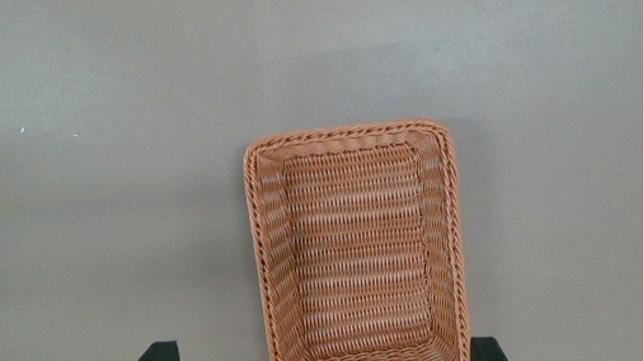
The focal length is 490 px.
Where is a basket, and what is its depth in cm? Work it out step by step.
Position in the image: (353, 216)
Edges: (258, 274), (462, 252)
Apparent size = sqrt((462 - 258)^2 + (274 - 252)^2) = 205 px
Physical size: about 24.2 cm
Distance from the camera = focal length * physical size / apparent size = 490 * 24.2 / 205 = 57.8 cm
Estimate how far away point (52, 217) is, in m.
0.643
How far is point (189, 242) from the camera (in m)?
0.644
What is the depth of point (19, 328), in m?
0.664
